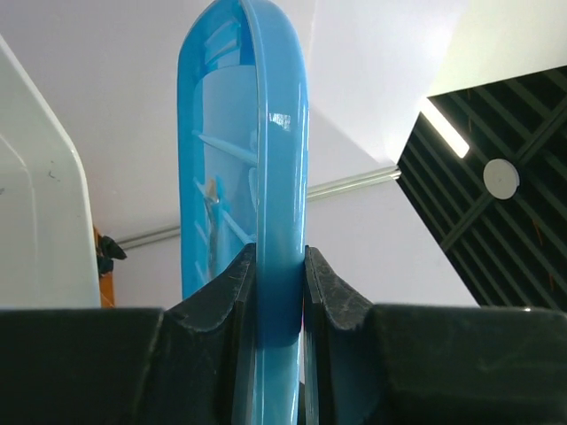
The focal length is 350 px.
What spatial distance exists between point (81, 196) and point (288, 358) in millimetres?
331

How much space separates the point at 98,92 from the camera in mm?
587

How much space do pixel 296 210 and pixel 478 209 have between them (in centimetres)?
241.8

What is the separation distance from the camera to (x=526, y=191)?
1.886 metres

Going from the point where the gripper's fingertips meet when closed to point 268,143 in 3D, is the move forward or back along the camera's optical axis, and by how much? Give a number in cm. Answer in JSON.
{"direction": "back", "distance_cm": 3.3}

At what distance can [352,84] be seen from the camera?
0.784 metres

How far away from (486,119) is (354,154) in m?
1.498

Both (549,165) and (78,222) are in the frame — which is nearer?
(78,222)

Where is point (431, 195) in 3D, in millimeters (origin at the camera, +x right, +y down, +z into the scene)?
(1117, -143, 2610)

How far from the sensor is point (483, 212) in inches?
86.14

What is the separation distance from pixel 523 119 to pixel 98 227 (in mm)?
2054

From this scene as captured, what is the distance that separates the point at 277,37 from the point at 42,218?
1.110 ft

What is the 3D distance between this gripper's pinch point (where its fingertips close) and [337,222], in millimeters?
892

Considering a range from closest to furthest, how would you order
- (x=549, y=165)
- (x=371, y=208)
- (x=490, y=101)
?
(x=371, y=208) < (x=549, y=165) < (x=490, y=101)

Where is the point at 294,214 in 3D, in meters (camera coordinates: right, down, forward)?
(0.004, 0.000, 0.121)

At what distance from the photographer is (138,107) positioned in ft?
2.089

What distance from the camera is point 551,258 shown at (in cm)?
182.8

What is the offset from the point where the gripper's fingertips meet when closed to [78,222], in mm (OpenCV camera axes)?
(-208, -8, 204)

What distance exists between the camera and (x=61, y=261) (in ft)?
1.083

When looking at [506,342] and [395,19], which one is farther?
[395,19]

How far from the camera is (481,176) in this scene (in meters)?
2.147

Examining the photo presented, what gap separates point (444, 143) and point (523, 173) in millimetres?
602

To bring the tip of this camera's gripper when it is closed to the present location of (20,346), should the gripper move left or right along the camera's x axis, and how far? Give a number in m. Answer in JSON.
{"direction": "left", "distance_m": 0.023}

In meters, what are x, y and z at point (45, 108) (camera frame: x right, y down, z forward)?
(-0.226, -0.101, 0.327)

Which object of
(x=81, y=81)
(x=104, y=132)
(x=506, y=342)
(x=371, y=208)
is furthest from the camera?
(x=371, y=208)

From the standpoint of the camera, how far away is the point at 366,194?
108.3 cm
